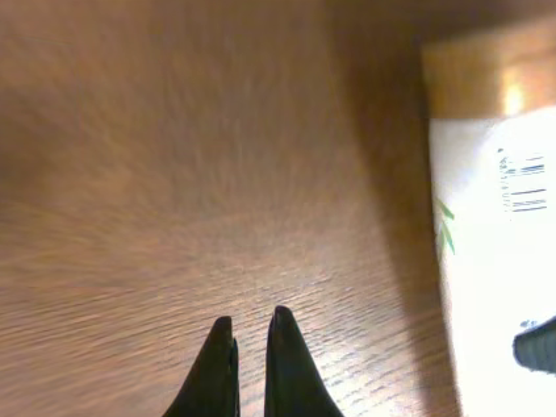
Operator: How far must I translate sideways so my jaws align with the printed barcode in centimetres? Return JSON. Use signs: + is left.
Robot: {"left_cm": -10.2}
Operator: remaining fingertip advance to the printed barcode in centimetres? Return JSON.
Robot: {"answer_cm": 7.1}
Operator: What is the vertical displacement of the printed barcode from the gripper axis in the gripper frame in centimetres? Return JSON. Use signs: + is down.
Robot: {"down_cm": -1.0}
